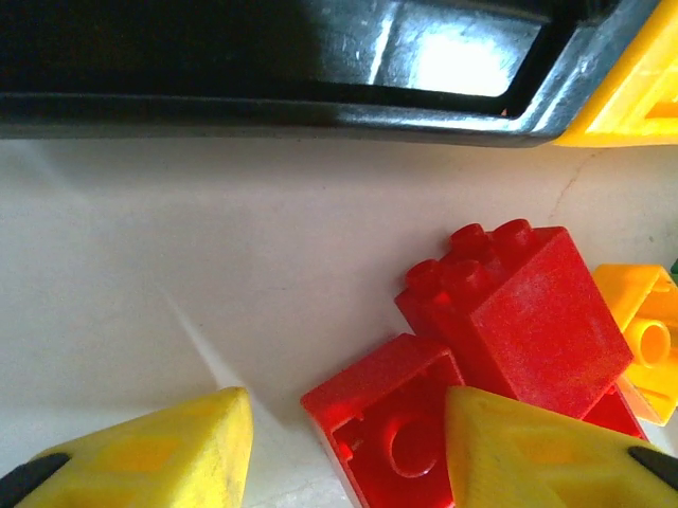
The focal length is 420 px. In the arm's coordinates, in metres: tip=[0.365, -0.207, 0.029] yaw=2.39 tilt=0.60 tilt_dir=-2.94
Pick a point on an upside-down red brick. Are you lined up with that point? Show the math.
Upside-down red brick: at (388, 424)
Where the gripper would land if lowered vertically: (346, 408)
Error right in the image ≈ 0.005 m
Error up in the image ≈ -0.001 m
Image right, in the arm's axes = (cos(yaw), sin(yaw)) = (cos(2.39), sin(2.39)) = (-0.731, 0.683)
Image up, in the arm's axes = (-sin(yaw), cos(yaw)) = (-0.683, -0.731)
Move = error right × image right + error up × image up = 0.005 × (-0.731, 0.683) + (-0.001) × (-0.683, -0.731) = (-0.003, 0.004) m
Goal = tip + move = (0.365, -0.207) + (-0.003, 0.004) = (0.362, -0.203) m
Length of the move = √((-0.003)² + 0.004²) = 0.005 m
Lined up (within 0.02 m)? 0.005 < 0.02, so yes
